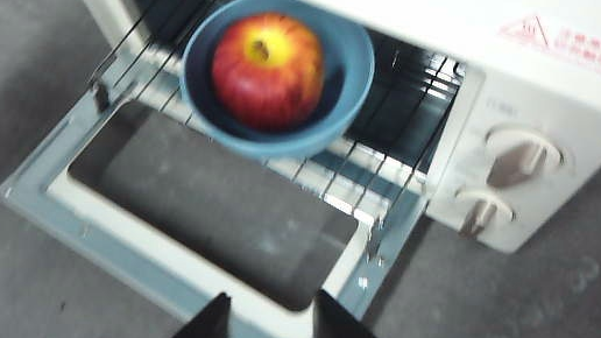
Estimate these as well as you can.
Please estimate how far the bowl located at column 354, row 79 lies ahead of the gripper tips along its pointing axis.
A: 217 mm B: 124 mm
A
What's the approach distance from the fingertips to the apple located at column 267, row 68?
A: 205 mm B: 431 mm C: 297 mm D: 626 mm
A
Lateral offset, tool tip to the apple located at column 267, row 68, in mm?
2 mm left.
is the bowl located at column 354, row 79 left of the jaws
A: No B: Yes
A
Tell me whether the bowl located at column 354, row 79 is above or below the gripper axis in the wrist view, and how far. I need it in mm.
15 mm up.
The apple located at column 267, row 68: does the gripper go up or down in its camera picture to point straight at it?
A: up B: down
A
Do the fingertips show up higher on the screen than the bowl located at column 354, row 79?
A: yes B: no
B
